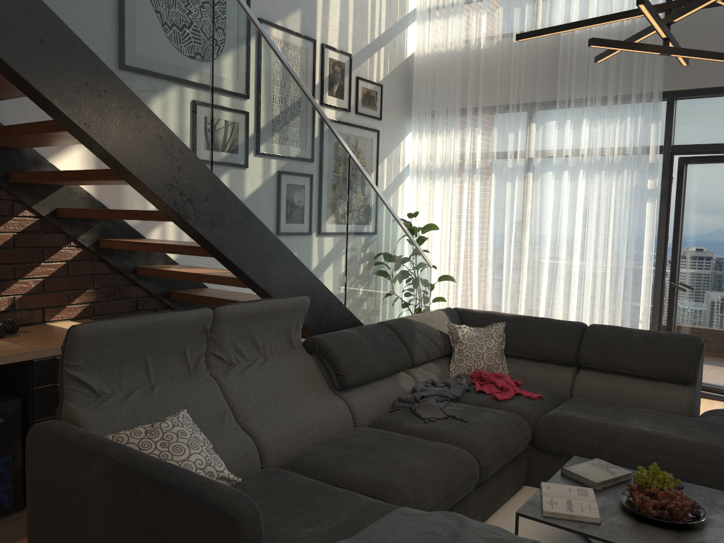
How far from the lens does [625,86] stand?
5.17 meters

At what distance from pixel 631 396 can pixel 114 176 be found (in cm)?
297

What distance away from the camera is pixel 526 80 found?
5.59 meters

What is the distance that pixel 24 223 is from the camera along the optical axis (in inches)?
131

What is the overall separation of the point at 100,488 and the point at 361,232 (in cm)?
231

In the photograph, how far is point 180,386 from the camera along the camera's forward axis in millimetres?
2553

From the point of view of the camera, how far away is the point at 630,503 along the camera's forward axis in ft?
7.63

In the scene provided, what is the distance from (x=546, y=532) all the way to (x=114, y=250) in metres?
2.82

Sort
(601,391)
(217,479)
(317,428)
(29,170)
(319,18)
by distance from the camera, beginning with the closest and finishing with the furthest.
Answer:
(217,479)
(317,428)
(29,170)
(601,391)
(319,18)

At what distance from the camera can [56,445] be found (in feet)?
6.68

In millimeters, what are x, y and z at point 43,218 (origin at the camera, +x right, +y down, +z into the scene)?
(-1741, -292, 3426)

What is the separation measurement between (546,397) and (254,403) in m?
1.73

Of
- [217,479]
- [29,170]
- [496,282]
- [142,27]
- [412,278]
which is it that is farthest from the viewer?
[496,282]

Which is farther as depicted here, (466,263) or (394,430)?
(466,263)

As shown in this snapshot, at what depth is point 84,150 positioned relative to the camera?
3.57m

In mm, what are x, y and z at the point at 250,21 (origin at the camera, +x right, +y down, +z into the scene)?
(-531, -1191, 2988)

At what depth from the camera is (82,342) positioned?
2.20 meters

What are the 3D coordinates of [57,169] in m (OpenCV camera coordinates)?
(-1.67, -0.56, 3.45)

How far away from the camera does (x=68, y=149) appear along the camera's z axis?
3.50 meters

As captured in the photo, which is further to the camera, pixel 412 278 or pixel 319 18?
pixel 319 18

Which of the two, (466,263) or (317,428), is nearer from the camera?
(317,428)

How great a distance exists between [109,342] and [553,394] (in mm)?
2501

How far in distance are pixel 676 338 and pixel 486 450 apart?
61.7 inches
